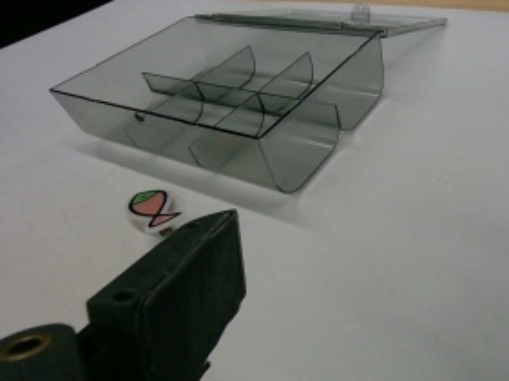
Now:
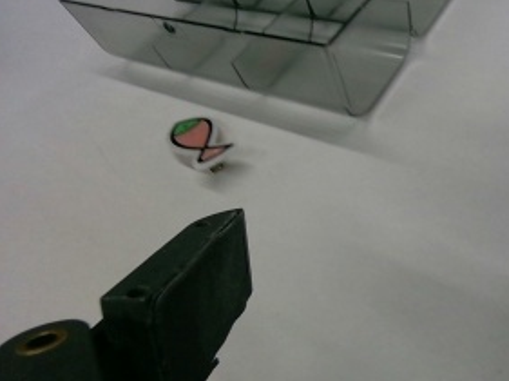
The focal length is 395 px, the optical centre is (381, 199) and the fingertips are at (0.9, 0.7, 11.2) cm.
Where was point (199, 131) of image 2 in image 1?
[155, 201]
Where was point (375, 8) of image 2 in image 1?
[306, 108]
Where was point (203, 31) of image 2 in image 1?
[167, 122]
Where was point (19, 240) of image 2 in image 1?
out of view
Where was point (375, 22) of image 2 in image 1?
[308, 118]
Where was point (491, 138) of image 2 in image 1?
[395, 213]
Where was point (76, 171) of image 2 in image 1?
[37, 232]
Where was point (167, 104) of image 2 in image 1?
[131, 177]
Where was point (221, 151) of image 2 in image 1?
[171, 218]
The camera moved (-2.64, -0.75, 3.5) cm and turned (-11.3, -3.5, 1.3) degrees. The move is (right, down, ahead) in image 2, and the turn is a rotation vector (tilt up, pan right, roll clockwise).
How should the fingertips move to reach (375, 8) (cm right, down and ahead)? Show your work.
In image 1: (306, 108)
Lens distortion: small
With the camera's turn undone = (306, 108) rotated by (11.3, 3.5, -1.3) degrees = (324, 24)
Shift in x = 324 - 375 = -51 px
Pixels from centre = 324 - 381 = -57 px
Depth = (focal length * move right - pixels from centre * move ahead) / shift = (395 * (-2.64) - (-57) * 3.5) / (-51) = (-1042.8 - (-199.5)) / (-51) = -843.3 / (-51) = 16.5 cm
Right of the camera = (x - centre x) * depth / focal length = (375 - 381) * 16.5 / 395 = -0.3 cm
Down from the camera = (y - centre y) * depth / focal length = (8 - 199) * 16.5 / 395 = -8.0 cm
Offset = (right, down, depth) - fingertips = (-0.3, -8.0, 16.5) - (0.9, 0.7, 11.2) = (-1.2, -8.7, 5.3) cm
Between the fingers? no
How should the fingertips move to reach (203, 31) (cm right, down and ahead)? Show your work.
In image 1: (167, 122)
Lens distortion: small
With the camera's turn undone = (167, 122) rotated by (11.3, 3.5, -1.3) degrees = (183, 46)
Shift in x = 183 - 203 = -20 px
Pixels from centre = 183 - 381 = -198 px
Depth = (focal length * move right - pixels from centre * move ahead) / shift = (395 * (-2.64) - (-198) * 3.5) / (-20) = (-1042.8 - (-693)) / (-20) = -349.8 / (-20) = 17.5 cm
Right of the camera = (x - centre x) * depth / focal length = (203 - 381) * 17.5 / 395 = -7.9 cm
Down from the camera = (y - centre y) * depth / focal length = (31 - 199) * 17.5 / 395 = -7.4 cm
Offset = (right, down, depth) - fingertips = (-7.9, -7.4, 17.5) - (0.9, 0.7, 11.2) = (-8.8, -8.1, 6.3) cm
Between the fingers? no
